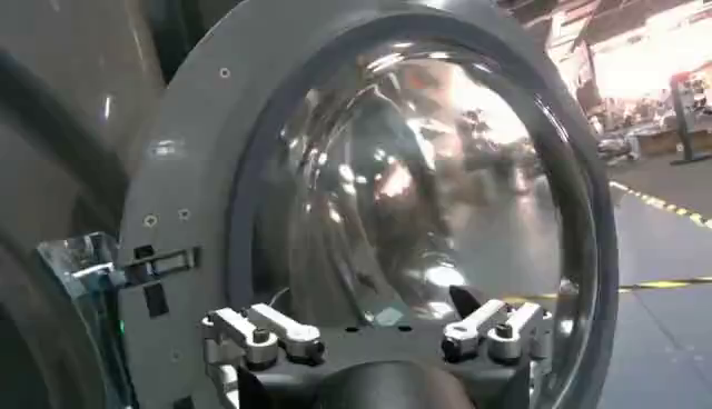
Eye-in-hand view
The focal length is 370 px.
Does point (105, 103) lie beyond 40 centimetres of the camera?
No.
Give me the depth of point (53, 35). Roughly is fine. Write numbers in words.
Twenty-three centimetres.
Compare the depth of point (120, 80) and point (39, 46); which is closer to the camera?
Point (39, 46).
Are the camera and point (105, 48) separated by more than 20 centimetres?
Yes.
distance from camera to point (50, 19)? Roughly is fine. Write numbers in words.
Twenty-three centimetres.
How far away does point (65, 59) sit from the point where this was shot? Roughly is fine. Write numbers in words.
Twenty-three centimetres.
